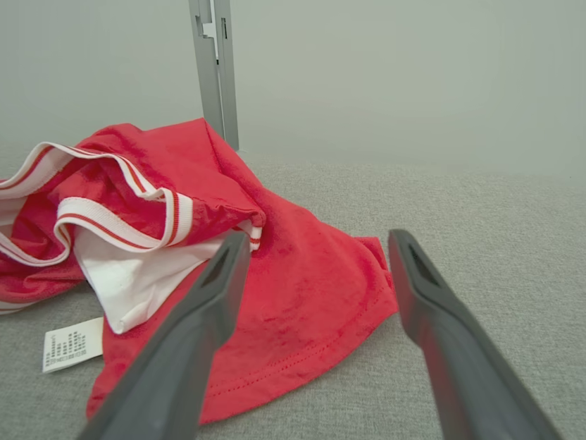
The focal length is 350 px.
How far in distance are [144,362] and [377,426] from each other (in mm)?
154

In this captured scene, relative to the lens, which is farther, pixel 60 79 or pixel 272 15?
pixel 60 79

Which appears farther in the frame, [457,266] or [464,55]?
[464,55]

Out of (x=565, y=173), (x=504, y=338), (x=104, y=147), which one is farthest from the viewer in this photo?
(x=565, y=173)

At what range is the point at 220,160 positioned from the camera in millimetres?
296

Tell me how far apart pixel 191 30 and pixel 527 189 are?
2.082 feet

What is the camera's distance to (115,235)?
21.0 cm

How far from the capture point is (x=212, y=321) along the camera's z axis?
0.08 meters

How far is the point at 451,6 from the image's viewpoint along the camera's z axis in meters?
0.59

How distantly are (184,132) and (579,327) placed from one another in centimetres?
34.1

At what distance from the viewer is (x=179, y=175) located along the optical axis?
23.4cm

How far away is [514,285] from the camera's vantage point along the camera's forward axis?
0.26 meters

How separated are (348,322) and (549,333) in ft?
0.46

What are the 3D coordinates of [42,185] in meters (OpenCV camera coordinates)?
(-0.166, -0.023, 0.231)

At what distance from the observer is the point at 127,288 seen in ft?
0.66

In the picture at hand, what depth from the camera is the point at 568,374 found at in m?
0.20

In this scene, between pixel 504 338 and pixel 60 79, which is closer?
pixel 504 338

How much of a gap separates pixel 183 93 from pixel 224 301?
29.23 inches

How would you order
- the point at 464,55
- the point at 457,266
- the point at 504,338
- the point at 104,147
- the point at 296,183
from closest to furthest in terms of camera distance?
the point at 504,338 < the point at 104,147 < the point at 457,266 < the point at 296,183 < the point at 464,55

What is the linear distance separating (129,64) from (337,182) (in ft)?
1.89

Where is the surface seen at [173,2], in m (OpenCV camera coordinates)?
(-0.223, -0.406, 0.641)

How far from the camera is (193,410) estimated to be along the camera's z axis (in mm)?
68

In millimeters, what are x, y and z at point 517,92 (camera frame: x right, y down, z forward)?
(435, -248, 648)
